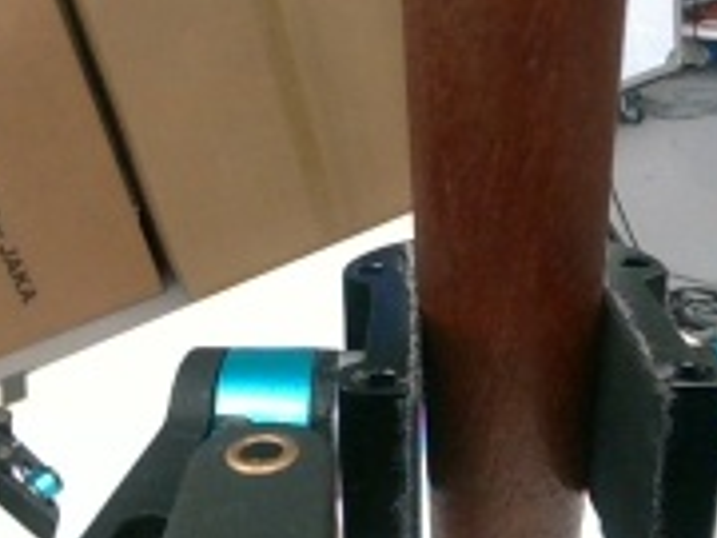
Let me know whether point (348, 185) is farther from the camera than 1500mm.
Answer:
yes
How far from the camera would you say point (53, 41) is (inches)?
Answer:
Depth: 75.0in.
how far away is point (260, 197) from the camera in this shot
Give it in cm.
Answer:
214.2cm from the camera.
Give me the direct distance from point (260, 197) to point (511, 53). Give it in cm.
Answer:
The distance is about 208.9cm.
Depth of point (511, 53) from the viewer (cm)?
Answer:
It's 7.4cm away.
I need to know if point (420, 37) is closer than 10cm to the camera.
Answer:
yes
